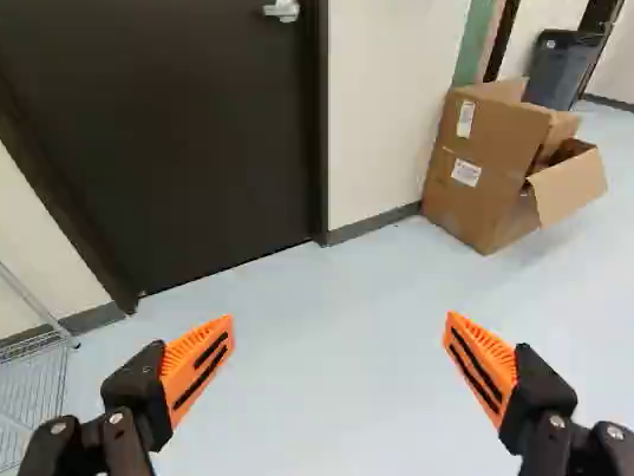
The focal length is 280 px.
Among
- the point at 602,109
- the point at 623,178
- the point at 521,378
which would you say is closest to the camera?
the point at 521,378

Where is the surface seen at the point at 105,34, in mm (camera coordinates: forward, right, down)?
(845, -595, -573)

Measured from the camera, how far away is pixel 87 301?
1.124 metres

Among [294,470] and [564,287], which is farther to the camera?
[564,287]

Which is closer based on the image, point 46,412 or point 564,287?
point 46,412

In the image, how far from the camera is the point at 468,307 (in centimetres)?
115.9

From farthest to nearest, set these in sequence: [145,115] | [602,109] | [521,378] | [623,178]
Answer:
[602,109] > [623,178] > [145,115] > [521,378]

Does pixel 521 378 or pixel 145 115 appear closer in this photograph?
pixel 521 378

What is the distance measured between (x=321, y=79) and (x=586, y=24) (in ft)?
11.700

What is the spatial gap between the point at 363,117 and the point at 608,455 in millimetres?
1287

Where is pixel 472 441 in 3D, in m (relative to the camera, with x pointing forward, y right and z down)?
(0.769, 0.467, 0.608)

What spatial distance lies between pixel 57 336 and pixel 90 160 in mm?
694

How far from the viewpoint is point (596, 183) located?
1303mm

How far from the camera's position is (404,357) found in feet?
3.272

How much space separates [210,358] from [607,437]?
17.8 cm

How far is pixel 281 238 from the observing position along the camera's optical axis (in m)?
1.470

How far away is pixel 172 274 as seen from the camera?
4.253 ft

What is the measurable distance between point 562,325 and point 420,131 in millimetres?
1065

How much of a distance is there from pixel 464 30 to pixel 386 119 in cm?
49.4

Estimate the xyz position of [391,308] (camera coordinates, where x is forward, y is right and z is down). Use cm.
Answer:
(117.6, 32.3, 30.5)

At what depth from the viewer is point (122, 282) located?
117.2cm

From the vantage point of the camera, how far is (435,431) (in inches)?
31.29

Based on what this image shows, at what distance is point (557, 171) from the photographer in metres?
1.155
